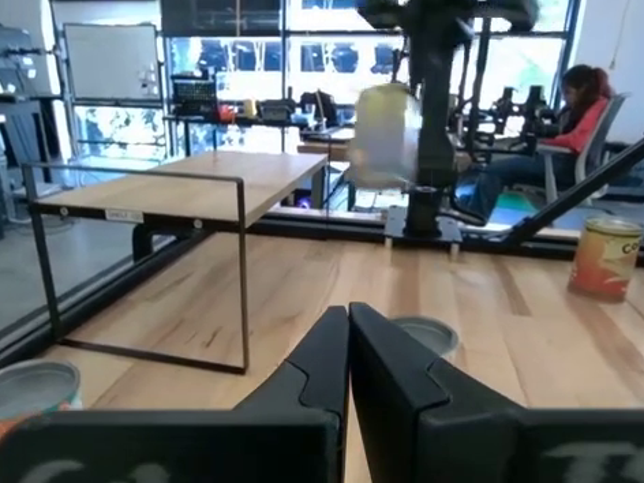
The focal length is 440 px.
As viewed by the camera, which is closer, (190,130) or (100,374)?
(100,374)

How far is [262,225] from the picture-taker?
0.799 meters

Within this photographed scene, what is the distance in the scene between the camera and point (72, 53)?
3792 mm

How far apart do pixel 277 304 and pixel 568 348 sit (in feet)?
1.074

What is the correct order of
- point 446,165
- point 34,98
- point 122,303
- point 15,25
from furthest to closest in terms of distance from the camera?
point 15,25 → point 34,98 → point 446,165 → point 122,303

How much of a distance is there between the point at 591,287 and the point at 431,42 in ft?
1.267

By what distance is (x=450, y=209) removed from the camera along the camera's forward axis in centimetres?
75.6

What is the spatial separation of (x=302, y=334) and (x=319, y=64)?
363.0 centimetres

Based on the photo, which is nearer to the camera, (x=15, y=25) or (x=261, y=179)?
(x=261, y=179)

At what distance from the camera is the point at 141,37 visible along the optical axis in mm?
3736

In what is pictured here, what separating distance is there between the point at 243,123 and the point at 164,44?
108.1 centimetres

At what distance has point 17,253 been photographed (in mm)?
2868

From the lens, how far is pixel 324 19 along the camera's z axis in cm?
365.2

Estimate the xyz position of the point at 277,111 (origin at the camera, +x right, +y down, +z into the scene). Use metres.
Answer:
(-0.355, -1.031, 3.503)

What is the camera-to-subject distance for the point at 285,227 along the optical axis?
2.586ft

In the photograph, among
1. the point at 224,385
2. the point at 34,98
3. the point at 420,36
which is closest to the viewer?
the point at 224,385

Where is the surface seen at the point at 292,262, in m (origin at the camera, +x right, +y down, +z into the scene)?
(-0.046, 0.032, 0.674)

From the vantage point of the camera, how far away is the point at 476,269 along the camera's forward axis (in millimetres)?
678

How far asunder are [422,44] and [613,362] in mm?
388

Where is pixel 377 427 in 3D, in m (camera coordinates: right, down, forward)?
(0.010, 0.034, 0.079)

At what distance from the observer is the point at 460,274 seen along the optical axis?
65.8cm

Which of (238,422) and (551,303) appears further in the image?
(551,303)

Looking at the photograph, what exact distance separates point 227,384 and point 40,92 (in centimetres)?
446.3
